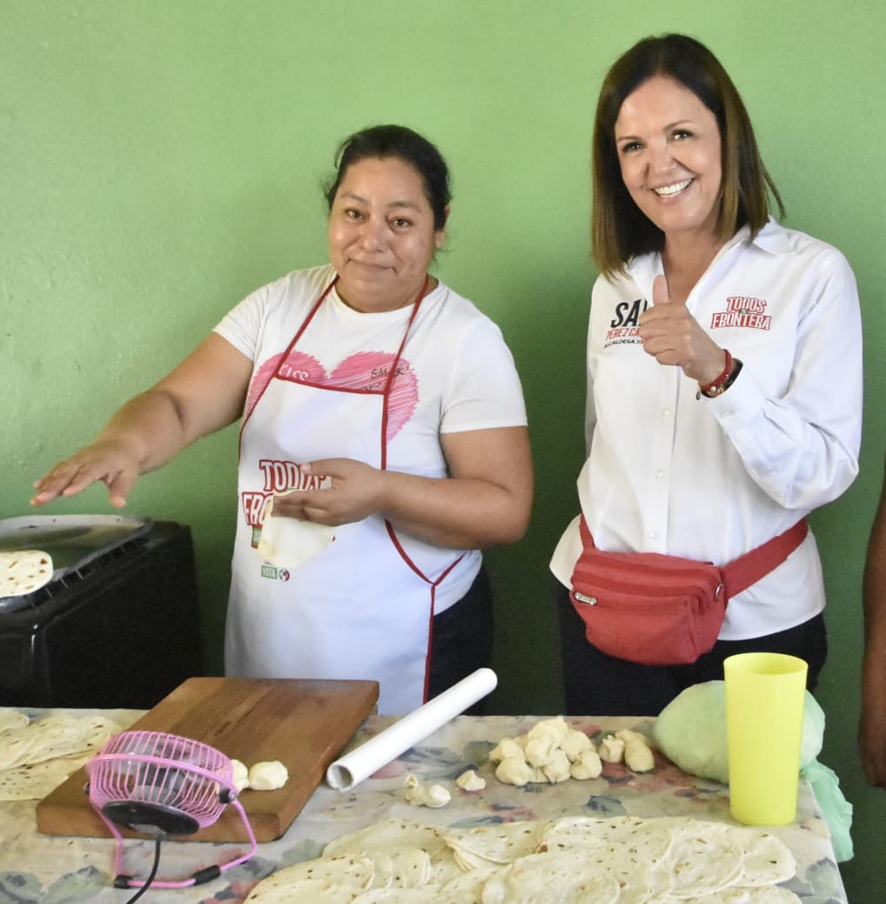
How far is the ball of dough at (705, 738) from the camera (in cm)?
99.1
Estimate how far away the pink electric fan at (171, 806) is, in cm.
88.2
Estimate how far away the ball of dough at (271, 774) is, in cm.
94.4
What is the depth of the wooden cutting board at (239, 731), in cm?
106.0
